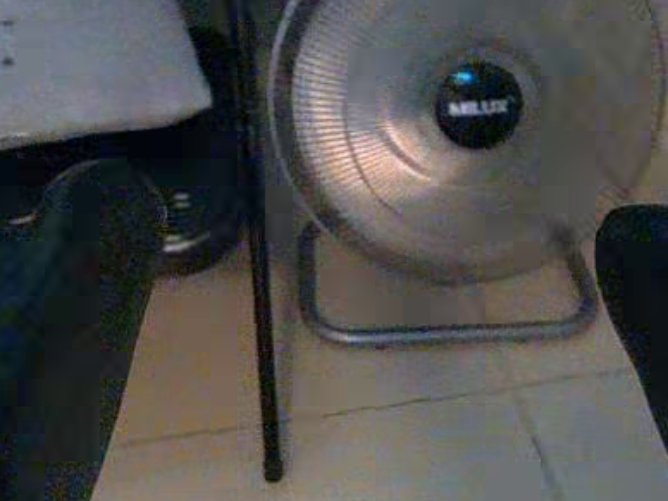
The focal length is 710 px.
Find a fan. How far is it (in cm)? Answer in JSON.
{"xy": [465, 80], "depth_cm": 72.4}
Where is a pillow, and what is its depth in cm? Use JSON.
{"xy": [45, 31], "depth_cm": 63.4}
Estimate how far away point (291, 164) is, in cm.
78.0
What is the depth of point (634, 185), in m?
0.788
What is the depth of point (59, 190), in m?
0.088
